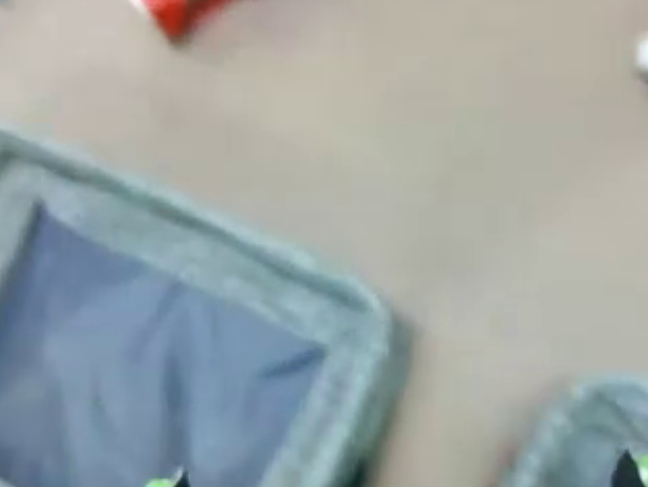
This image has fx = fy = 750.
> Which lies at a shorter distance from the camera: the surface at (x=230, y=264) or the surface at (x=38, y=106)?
surface at (x=230, y=264)
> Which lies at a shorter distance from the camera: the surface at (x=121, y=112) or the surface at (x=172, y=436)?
surface at (x=172, y=436)
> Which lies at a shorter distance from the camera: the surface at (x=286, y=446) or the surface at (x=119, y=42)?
surface at (x=286, y=446)
